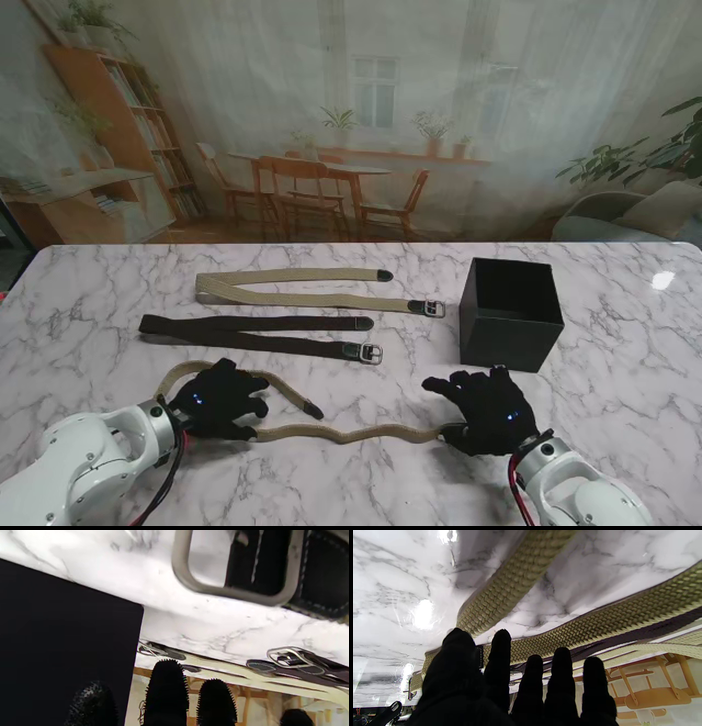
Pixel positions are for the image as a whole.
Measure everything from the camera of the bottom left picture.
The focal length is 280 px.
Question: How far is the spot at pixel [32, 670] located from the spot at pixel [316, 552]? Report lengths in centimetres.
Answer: Looks like 17.3cm.

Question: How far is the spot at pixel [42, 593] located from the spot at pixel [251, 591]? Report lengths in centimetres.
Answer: Looks like 15.0cm.

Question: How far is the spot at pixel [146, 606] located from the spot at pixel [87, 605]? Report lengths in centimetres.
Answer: Looks like 4.3cm.

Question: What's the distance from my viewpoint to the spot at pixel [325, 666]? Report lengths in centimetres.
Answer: Maybe 30.3cm.

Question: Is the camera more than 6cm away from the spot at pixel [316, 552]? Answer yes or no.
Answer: Yes.

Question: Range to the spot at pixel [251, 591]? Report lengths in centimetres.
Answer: It's 9.3cm away.

